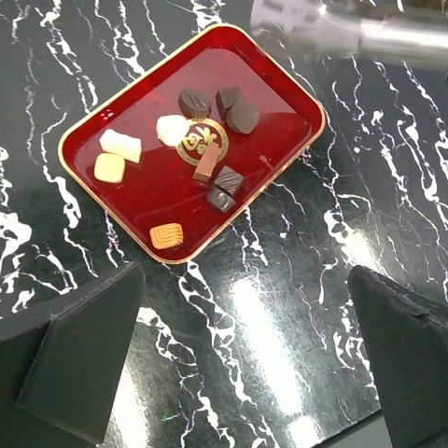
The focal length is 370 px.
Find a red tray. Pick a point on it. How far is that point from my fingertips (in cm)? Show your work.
Where the fingertips would meet: pixel (246, 274), depth ≈ 14.9 cm
Red tray: pixel (158, 193), depth ≈ 35.8 cm
Forward = object depth - fingertip depth = 35.8 - 14.9 = 20.9 cm
Right of the fingertips ≈ -9.0 cm
Down from the fingertips ≈ -5.2 cm
Straight-line distance = sqrt(forward^2 + right^2 + down^2) = sqrt(20.9^2 + (-9.0)^2 + (-5.2)^2) = 23.3 cm
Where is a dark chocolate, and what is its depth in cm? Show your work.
Location: (217, 198)
Edge pixels: (209, 192), (231, 208)
Span in the image = sqrt((231 - 209)^2 + (208 - 192)^2) = 27 px
True span ≈ 2.6 cm
Distance = focal length * true span / span in the image = 370 * 2.6 / 27 = 35.6 cm
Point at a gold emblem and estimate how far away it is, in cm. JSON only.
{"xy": [205, 131], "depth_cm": 38.1}
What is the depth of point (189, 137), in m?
0.376
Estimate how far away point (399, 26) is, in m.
0.218
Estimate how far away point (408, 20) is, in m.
0.216
